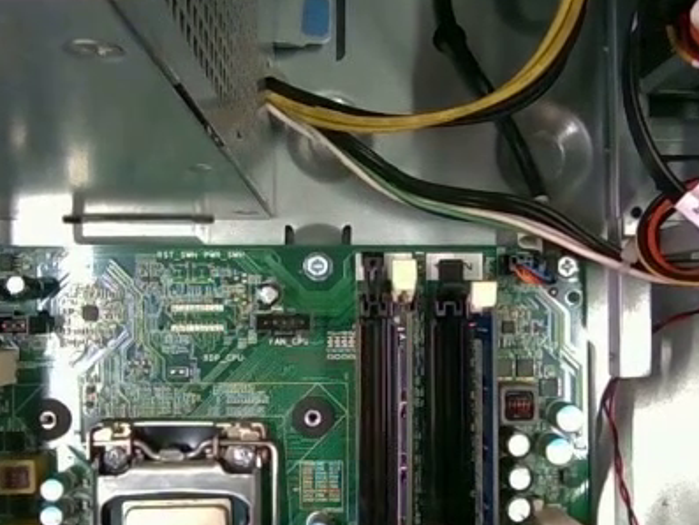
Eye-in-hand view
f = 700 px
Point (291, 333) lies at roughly 7.9 inches from the camera.
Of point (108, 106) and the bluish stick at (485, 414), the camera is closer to point (108, 106).
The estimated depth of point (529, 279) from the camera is 8.0 inches.
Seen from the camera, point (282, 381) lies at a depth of 7.9 inches.
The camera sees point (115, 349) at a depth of 7.9 inches.
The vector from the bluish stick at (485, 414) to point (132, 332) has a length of 4.0 inches.
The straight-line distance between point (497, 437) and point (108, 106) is 5.0 inches.
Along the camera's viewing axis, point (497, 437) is 7.0 inches out.
